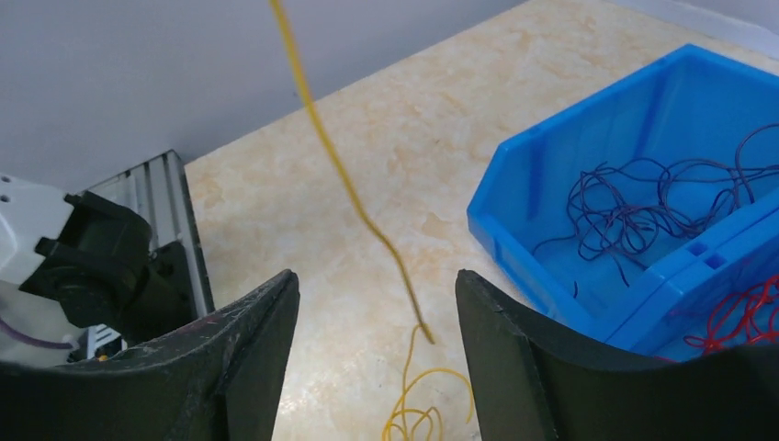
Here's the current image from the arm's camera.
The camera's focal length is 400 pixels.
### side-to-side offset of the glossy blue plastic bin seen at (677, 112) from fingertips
Right 274 mm.

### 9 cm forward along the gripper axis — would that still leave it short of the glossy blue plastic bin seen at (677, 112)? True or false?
True.

